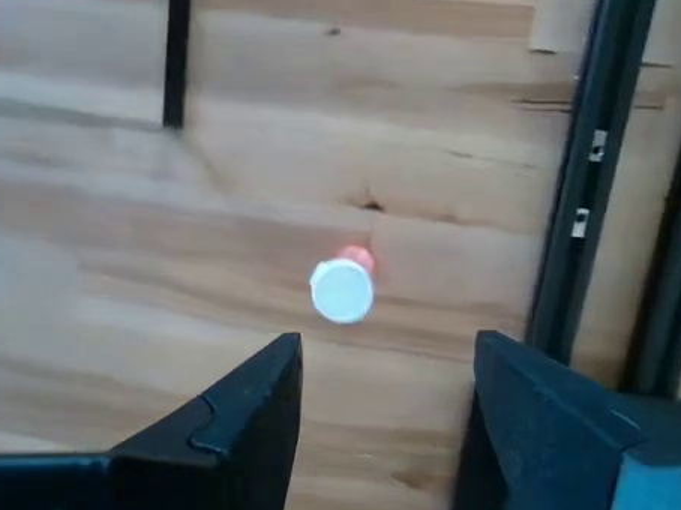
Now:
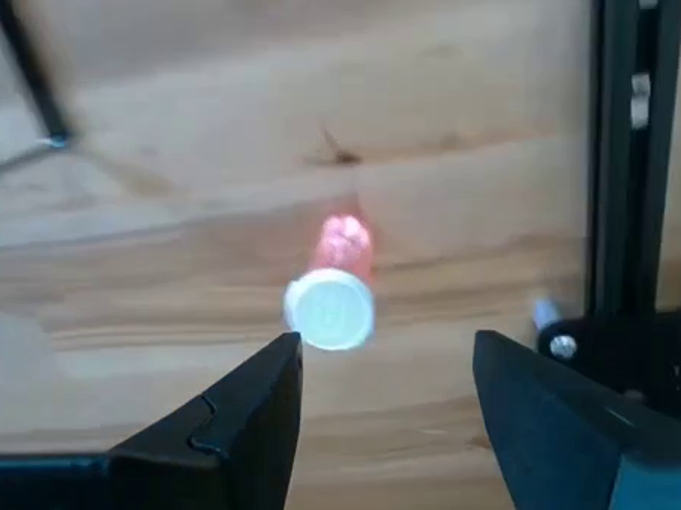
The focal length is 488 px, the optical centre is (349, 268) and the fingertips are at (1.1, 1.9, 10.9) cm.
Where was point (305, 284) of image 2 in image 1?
[330, 265]
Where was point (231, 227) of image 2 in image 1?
[271, 230]
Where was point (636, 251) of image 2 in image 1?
[559, 331]
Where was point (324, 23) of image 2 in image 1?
[388, 111]
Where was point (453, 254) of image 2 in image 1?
[428, 300]
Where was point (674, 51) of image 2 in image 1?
[605, 195]
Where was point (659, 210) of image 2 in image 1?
[579, 307]
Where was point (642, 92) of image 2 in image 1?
[582, 220]
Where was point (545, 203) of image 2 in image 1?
[503, 282]
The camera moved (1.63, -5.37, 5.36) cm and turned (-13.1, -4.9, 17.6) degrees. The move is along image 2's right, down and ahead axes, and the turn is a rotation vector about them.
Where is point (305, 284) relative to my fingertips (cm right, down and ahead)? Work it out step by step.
In image 1: (330, 265)
Lens distortion: small
Corrected for the turn = (330, 265) rotated by (13.1, 4.9, -17.6) degrees = (354, 153)
Shift in y = 153 - 284 = -131 px
Pixels from centre = 153 - 268 = -115 px
Depth = (focal length · move down - pixels from centre · move ahead) / shift = (488 · (-5.37) - (-115) · 5.36) / (-131) = (-2620.56 - (-616.4)) / (-131) = -2004.16 / (-131) = 15.3 cm
Right of the camera = (x - centre x) · depth / focal length = (305 - 349) · 15.3 / 488 = -1.4 cm
Down from the camera = (y - centre y) · depth / focal length = (284 - 268) · 15.3 / 488 = 0.5 cm
Offset = (right, down, depth) - fingertips = (-1.4, 0.5, 15.3) - (1.1, 1.9, 10.9) = (-2.5, -1.4, 4.4) cm
Between the fingers? no
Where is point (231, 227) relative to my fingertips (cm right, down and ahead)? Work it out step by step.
In image 1: (271, 230)
Lens distortion: small
Corrected for the turn = (271, 230) rotated by (13.1, 4.9, -17.6) degrees = (285, 137)
Shift in y = 137 - 227 = -90 px
Pixels from centre = 137 - 268 = -131 px
Depth = (focal length · move down - pixels from centre · move ahead) / shift = (488 · (-5.37) - (-131) · 5.36) / (-90) = (-2620.56 - (-702.16)) / (-90) = -1918.4 / (-90) = 21.3 cm
Right of the camera = (x - centre x) · depth / focal length = (231 - 349) · 21.3 / 488 = -5.2 cm
Down from the camera = (y - centre y) · depth / focal length = (227 - 268) · 21.3 / 488 = -1.8 cm
Offset = (right, down, depth) - fingertips = (-5.2, -1.8, 21.3) - (1.1, 1.9, 10.9) = (-6.3, -3.7, 10.4) cm
Between the fingers? no
